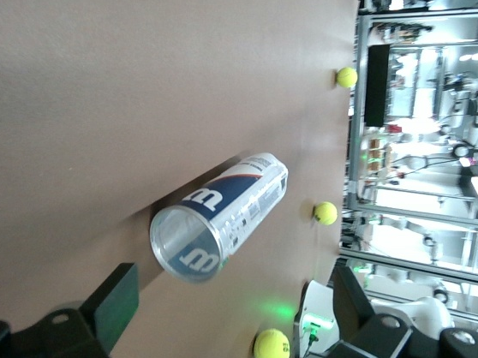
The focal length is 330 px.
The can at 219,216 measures 6.9 centimeters across.
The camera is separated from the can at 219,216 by 30.1 centimeters.
